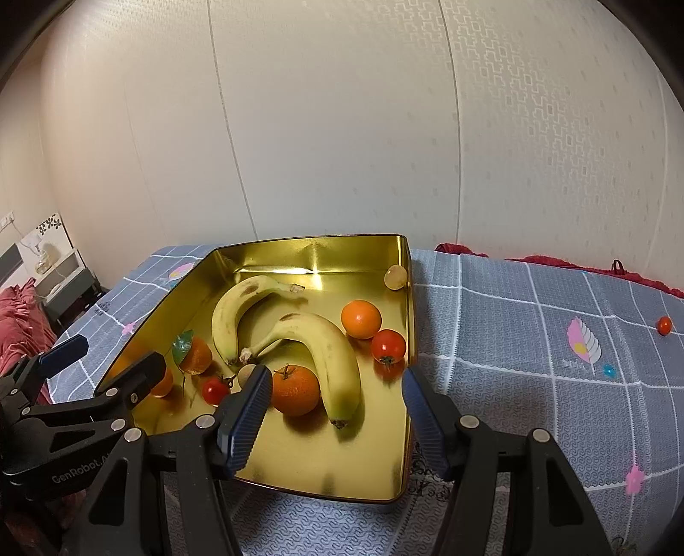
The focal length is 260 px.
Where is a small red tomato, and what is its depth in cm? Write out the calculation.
Pixel: (388, 346)
Endpoints: (383, 363), (394, 330)
Size in the image = √((394 − 383)² + (363 − 330)²) = 35 px
True size ≈ 2.8 cm
Distance from the camera = focal length × true size / size in the image = 260 × 2.8 / 35 = 20.8 cm
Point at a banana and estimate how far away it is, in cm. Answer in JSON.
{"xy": [333, 356], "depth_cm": 19.3}
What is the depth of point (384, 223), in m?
0.40
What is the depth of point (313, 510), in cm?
12.8
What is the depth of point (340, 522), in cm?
11.9
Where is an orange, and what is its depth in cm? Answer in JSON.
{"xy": [295, 396], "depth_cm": 17.1}
